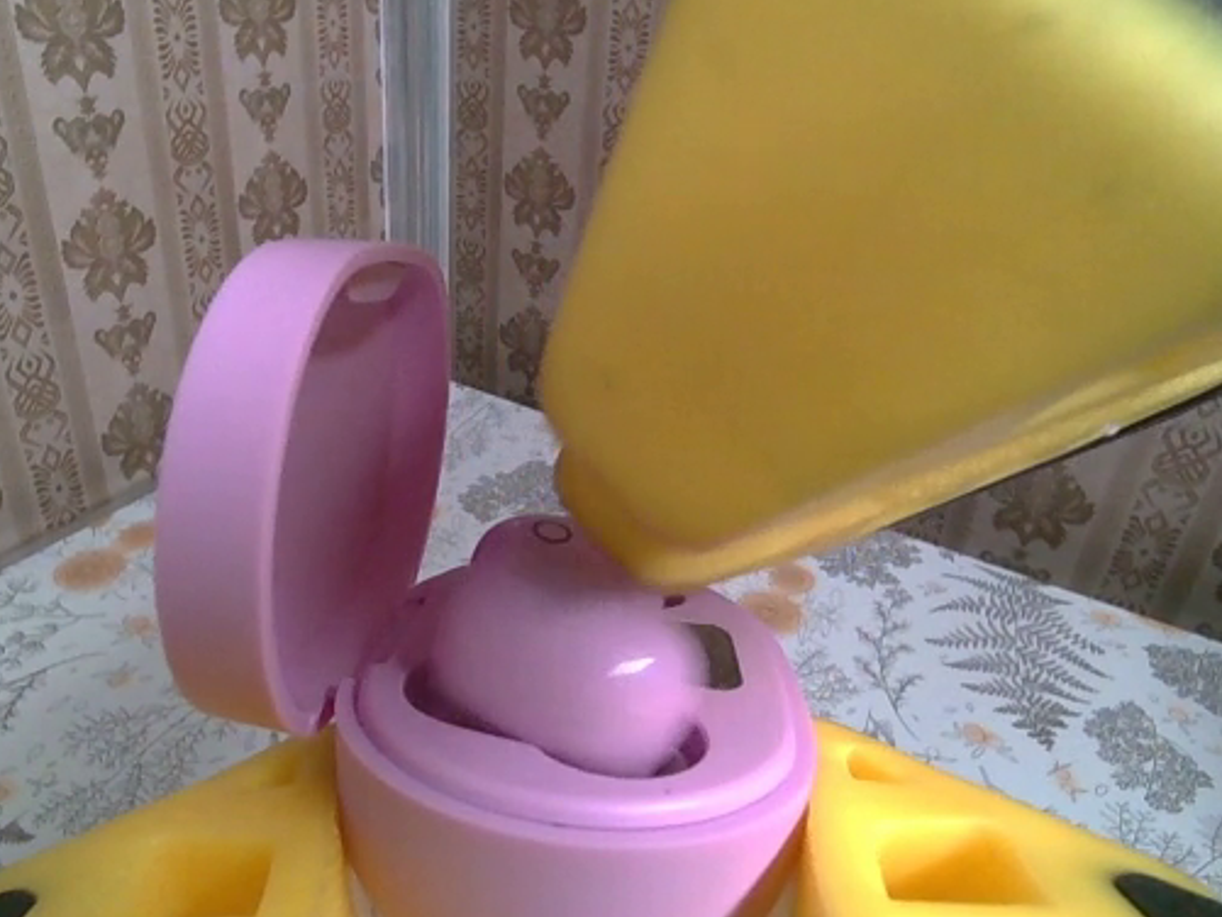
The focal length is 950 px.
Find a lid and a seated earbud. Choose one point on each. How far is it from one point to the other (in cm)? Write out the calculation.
Lid: pixel (303, 332), depth ≈ 6.2 cm
Seated earbud: pixel (569, 659), depth ≈ 7.1 cm
Difference across the image ≈ 2.9 cm
Depth difference = 7.1 - 6.2 = 0.9 cm
Distance = √(difference across the image² + depth difference²) = √(2.9² + 0.9²) = 3.0 cm
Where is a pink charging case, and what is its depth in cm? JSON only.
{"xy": [557, 881], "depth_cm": 6.1}
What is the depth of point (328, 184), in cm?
76.5
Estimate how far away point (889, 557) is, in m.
0.630
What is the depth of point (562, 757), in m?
0.068
